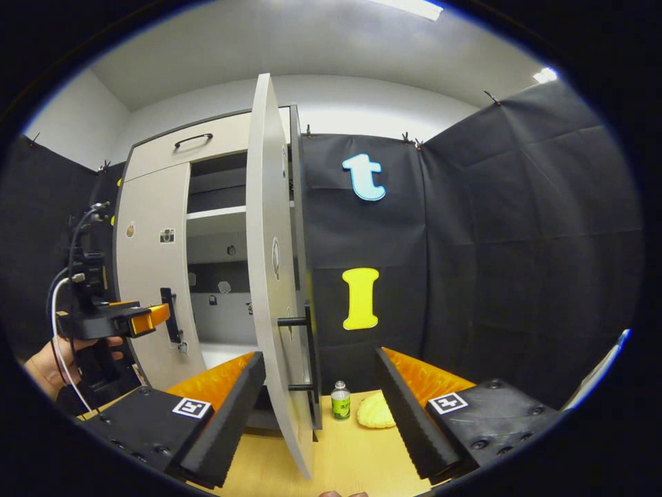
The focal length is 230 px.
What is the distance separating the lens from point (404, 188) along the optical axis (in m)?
1.024

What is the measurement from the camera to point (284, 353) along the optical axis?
21.3 cm

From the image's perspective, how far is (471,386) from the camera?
0.227 ft

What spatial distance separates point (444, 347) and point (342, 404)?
58.3 cm

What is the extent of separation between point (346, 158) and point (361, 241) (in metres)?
0.464

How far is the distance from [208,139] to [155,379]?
28.08 inches

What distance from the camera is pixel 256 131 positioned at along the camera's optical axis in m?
0.190

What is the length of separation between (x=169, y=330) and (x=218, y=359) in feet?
0.773

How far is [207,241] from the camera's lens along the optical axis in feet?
2.249

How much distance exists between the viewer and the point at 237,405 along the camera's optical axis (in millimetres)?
75

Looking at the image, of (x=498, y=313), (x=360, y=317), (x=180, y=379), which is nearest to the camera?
(x=180, y=379)

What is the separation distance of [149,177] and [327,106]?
110.6 cm

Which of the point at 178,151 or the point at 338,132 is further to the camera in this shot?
the point at 338,132

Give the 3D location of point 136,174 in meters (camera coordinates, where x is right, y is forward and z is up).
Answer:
(-0.507, 0.382, 0.228)

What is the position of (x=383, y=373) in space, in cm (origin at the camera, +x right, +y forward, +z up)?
(3.5, 11.7, -8.8)

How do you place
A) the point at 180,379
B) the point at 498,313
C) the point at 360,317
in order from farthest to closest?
the point at 360,317 > the point at 498,313 > the point at 180,379

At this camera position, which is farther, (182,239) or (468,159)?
(468,159)

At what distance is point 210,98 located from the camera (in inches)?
38.11

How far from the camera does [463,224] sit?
83.7 centimetres

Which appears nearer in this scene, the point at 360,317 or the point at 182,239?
the point at 182,239

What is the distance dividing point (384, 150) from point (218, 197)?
0.852m

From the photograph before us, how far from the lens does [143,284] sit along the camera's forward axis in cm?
36.2

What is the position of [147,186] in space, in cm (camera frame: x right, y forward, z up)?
(-44.8, 38.6, 17.9)
